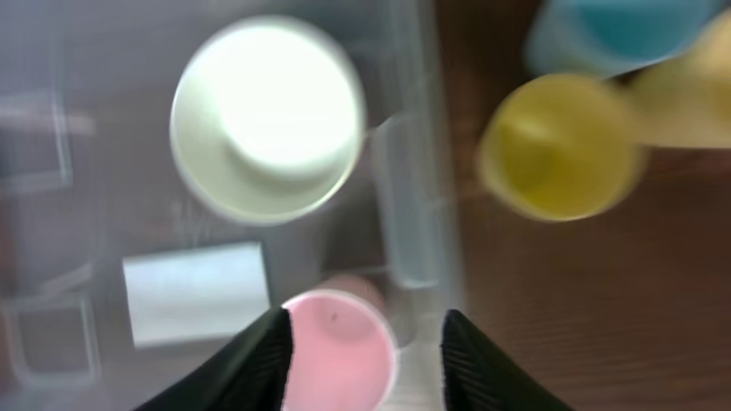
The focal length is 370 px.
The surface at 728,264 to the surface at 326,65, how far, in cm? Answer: 31.6 centimeters
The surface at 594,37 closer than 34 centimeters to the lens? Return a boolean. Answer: true
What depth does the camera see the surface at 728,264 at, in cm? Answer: 26.5 centimeters
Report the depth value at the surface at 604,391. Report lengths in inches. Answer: 10.9 inches
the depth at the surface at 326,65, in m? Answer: 0.223 meters
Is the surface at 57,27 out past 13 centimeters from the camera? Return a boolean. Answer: true
